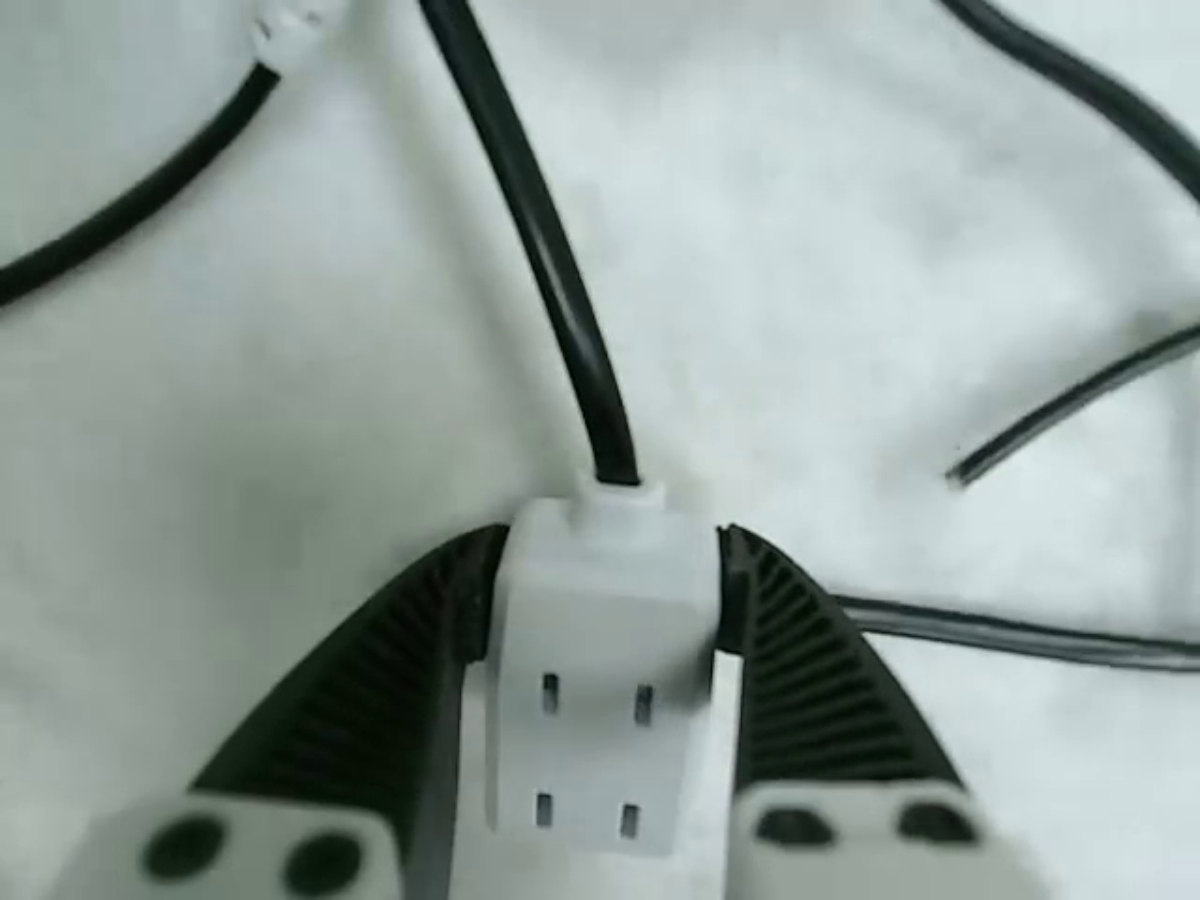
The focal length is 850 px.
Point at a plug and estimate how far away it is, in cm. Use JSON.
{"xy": [606, 610], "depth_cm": 11.1}
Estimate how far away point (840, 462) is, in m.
0.131
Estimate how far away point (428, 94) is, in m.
0.113
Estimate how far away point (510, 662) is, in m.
0.116
